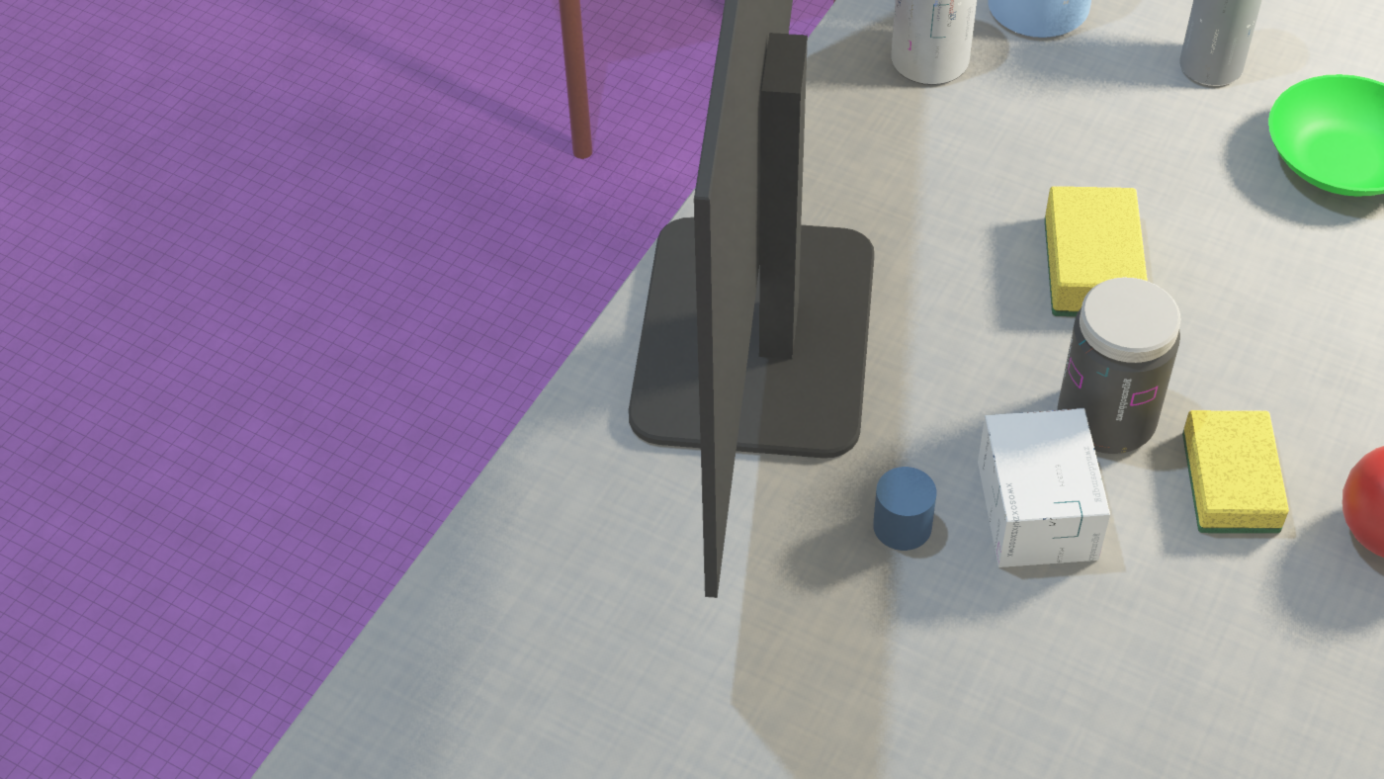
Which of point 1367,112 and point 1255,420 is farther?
point 1367,112

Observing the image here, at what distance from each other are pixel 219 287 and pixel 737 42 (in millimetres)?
1724

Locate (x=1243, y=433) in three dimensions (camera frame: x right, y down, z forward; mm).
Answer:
(390, 31, 1417)

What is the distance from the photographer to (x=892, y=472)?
1384 millimetres

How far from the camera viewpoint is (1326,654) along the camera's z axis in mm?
1337

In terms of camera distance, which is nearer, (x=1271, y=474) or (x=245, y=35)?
(x=1271, y=474)

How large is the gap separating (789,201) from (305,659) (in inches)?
46.08

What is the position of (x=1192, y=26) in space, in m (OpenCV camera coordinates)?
(0.410, -0.298, 1.641)

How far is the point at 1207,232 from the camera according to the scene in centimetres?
157.2

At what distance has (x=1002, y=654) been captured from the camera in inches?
52.84

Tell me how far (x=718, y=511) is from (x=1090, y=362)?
1.051ft

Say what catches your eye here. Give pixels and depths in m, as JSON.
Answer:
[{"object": "sponge", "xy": [1090, 241], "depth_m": 1.518}, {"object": "monitor", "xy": [796, 307], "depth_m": 1.485}]

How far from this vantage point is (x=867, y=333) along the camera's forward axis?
150.5cm

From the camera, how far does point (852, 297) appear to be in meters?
1.525

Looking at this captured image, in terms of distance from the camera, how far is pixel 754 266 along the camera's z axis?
1.377 metres

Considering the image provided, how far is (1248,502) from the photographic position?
1.381 m

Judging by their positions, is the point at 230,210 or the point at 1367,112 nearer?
the point at 1367,112

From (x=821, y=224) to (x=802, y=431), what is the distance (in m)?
0.213
